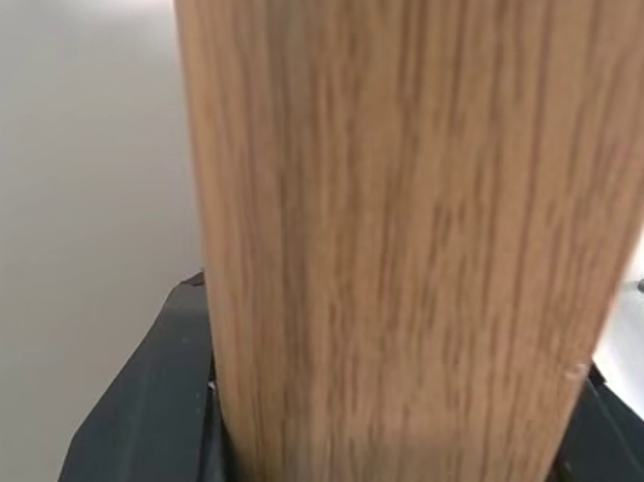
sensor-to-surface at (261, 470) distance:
0.062m
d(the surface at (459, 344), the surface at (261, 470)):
0.022m
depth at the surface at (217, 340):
0.060m
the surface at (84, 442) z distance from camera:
0.061m
